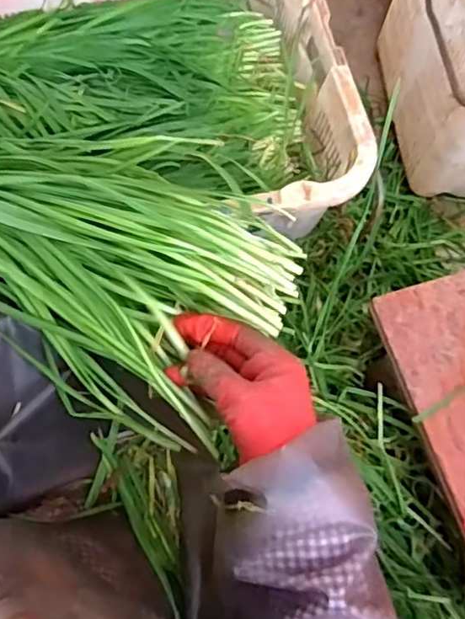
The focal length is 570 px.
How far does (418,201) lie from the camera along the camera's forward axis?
112.1 centimetres

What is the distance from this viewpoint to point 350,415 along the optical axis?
68.3cm

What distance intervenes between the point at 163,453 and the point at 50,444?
0.330ft

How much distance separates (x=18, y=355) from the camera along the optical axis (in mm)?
429

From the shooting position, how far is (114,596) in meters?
0.370

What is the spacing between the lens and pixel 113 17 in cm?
80.6

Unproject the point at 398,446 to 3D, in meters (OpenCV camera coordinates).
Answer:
(0.187, 0.159, 0.708)

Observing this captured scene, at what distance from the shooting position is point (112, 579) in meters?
0.437

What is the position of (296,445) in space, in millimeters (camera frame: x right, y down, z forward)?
(34, 78, 343)

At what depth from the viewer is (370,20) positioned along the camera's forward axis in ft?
4.231

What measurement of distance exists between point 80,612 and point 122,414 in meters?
0.145

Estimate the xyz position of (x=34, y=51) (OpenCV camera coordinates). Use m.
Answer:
(-0.282, -0.363, 0.758)

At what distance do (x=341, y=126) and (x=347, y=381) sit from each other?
0.314 meters

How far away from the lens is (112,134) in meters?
0.697

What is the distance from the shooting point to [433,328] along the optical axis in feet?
2.062
